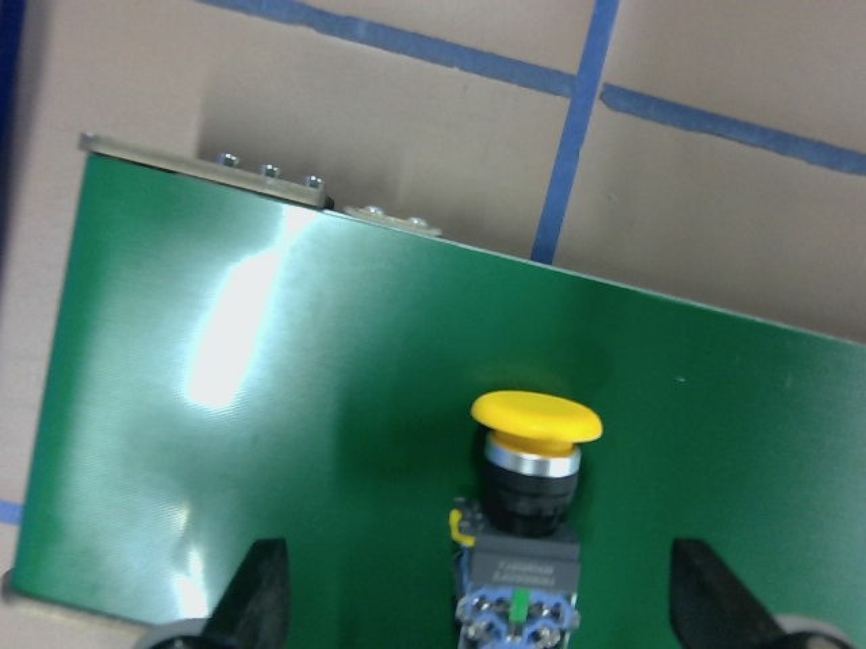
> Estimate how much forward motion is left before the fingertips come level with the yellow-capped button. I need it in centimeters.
3.8 centimetres
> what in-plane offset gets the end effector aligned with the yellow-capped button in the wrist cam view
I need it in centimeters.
right: 1.7 centimetres and up: 2.4 centimetres
